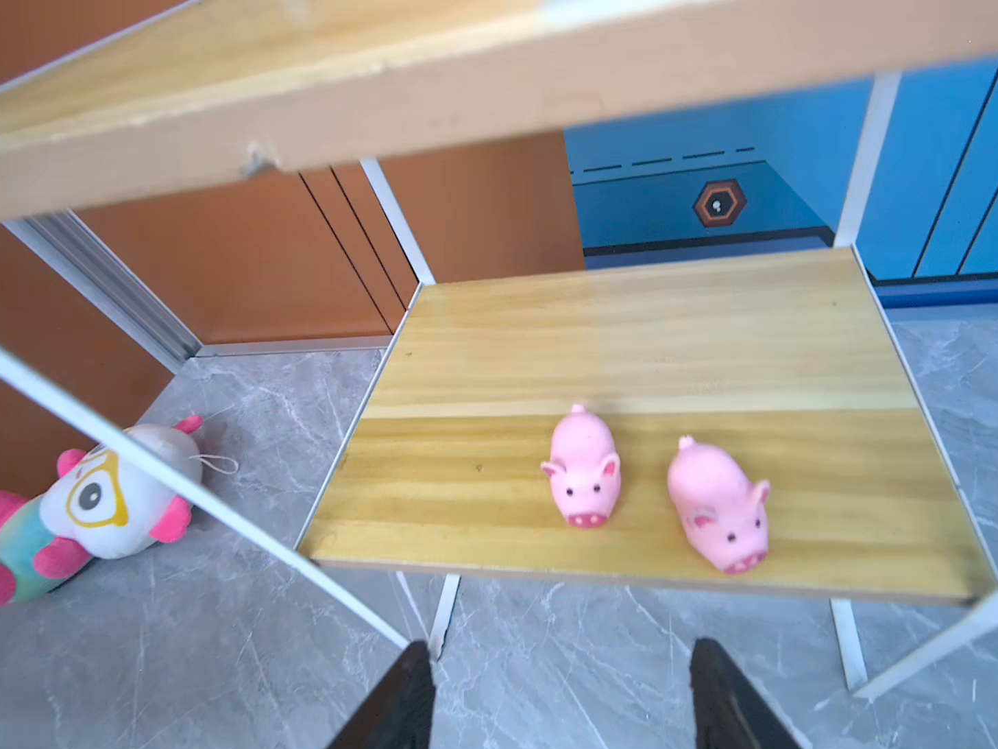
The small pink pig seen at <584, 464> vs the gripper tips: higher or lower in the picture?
In the picture, the small pink pig seen at <584, 464> appears higher than the gripper tips.
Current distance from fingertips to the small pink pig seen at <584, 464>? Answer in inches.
About 4.0in straight-line.
